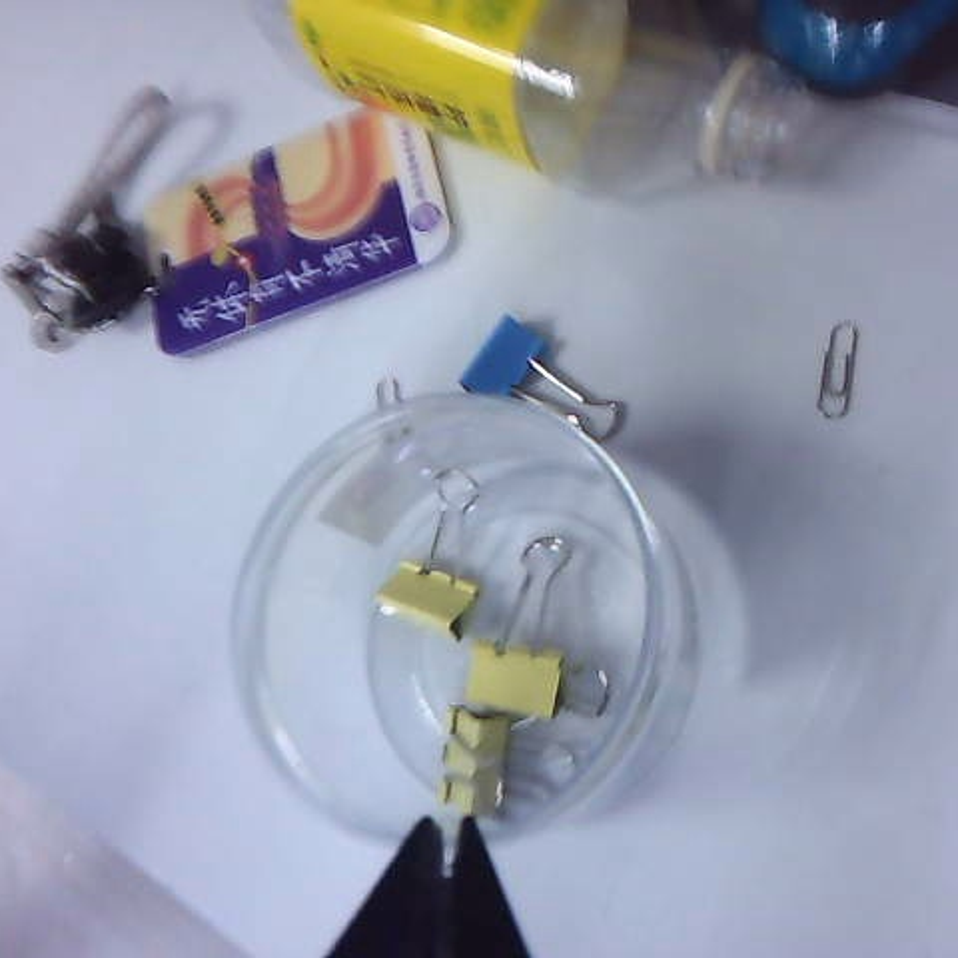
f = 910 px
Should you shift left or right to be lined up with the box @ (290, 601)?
Left.
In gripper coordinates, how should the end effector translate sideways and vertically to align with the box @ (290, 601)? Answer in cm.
Left 7.1 centimeters and down 9.7 centimeters.
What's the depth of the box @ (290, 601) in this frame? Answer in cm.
27.9 centimeters.
